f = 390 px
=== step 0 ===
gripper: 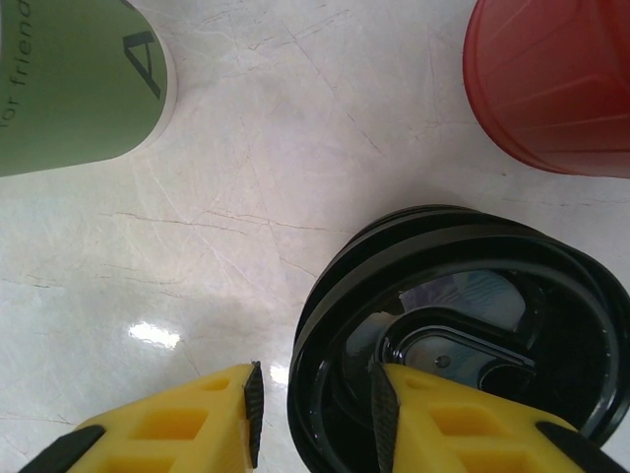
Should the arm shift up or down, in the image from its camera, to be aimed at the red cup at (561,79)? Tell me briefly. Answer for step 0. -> Up from the camera's view.
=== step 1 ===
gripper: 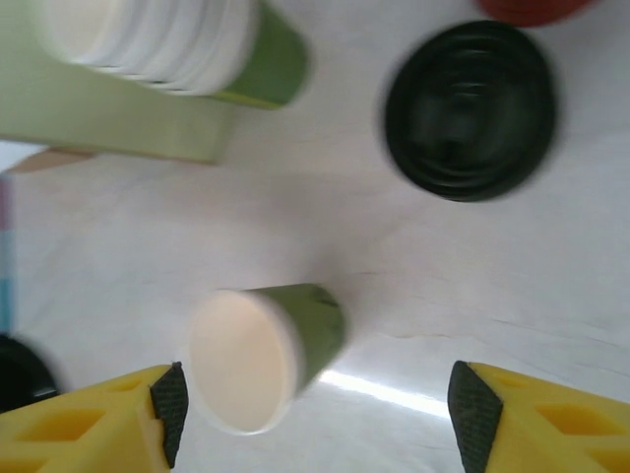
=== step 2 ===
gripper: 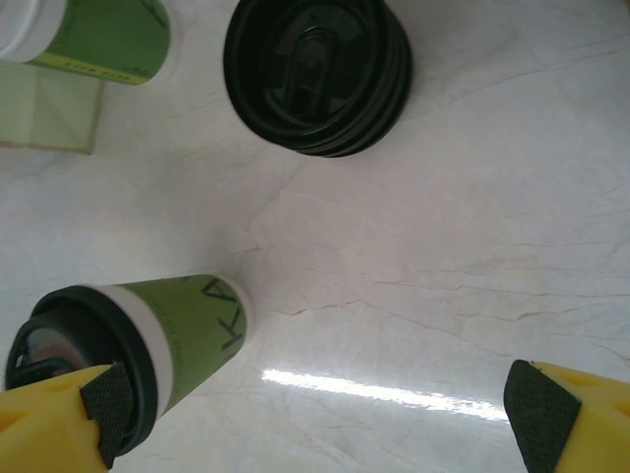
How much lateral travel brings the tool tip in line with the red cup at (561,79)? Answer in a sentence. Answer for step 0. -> I'd say 2.2 inches to the right.
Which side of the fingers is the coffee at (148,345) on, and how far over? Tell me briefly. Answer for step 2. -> Around 3.2 inches to the left.
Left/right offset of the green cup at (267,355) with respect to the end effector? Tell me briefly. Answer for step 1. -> 1.0 inches to the left or so.
